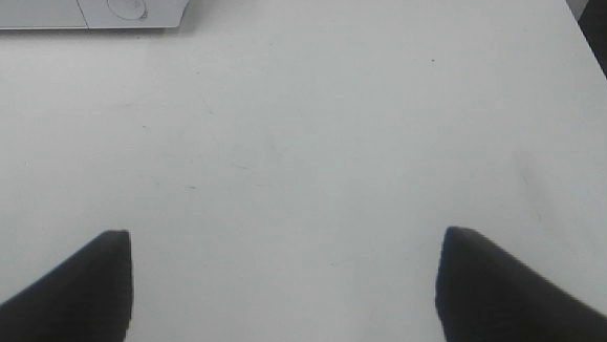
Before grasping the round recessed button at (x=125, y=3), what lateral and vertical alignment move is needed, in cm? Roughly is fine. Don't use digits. Left: fourteen centimetres / up: one centimetre.
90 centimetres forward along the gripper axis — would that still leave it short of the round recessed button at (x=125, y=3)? No.
